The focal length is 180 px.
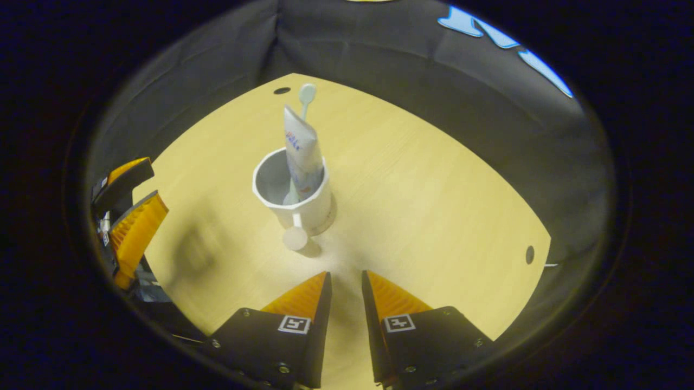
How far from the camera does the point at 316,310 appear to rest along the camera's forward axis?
85 mm

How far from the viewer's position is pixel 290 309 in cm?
8.2

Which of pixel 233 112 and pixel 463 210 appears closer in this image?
pixel 463 210

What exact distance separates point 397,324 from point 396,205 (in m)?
0.209

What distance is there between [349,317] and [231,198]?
278 millimetres

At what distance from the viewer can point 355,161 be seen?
28.3 cm

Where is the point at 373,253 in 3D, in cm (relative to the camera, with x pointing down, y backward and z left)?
(8.4, -22.7, -3.4)

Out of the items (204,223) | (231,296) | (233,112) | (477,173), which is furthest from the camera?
(233,112)

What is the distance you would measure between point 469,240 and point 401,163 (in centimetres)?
19.5

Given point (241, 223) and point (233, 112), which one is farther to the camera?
point (233, 112)

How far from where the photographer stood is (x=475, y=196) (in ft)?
0.879

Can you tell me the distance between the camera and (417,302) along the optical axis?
0.283 feet

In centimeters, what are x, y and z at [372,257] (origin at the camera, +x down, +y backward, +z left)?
(8.9, -22.5, -3.4)

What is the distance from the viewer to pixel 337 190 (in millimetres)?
262

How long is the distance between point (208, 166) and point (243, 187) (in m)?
0.125

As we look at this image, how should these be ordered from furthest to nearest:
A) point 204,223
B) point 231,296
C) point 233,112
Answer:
point 233,112, point 204,223, point 231,296

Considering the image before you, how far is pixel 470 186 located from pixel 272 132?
41.1 centimetres

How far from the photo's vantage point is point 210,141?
0.292m

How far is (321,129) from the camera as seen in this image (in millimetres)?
310

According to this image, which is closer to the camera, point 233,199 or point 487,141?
point 233,199

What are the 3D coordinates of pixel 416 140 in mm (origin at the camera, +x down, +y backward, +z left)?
(-137, -314, -137)

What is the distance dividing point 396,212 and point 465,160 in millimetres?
222

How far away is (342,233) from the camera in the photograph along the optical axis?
9.29 inches
